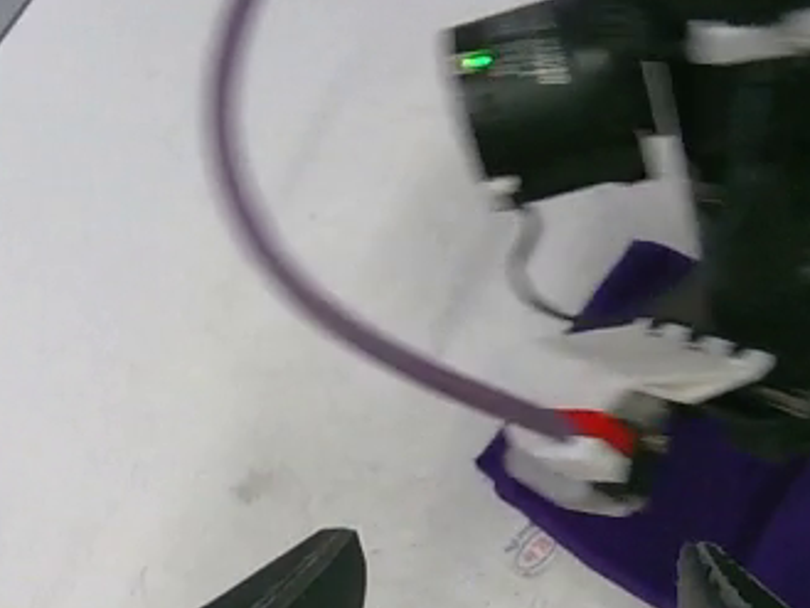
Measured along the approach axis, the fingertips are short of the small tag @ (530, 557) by 15 cm.
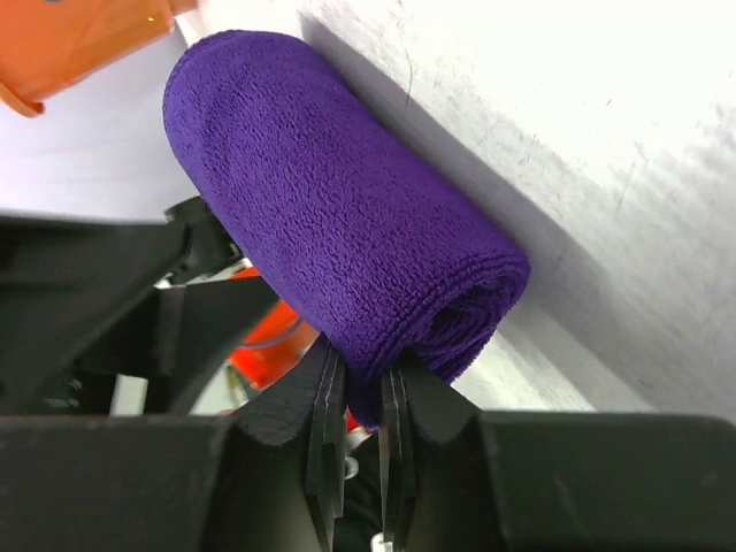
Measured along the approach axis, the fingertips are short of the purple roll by 1 cm.
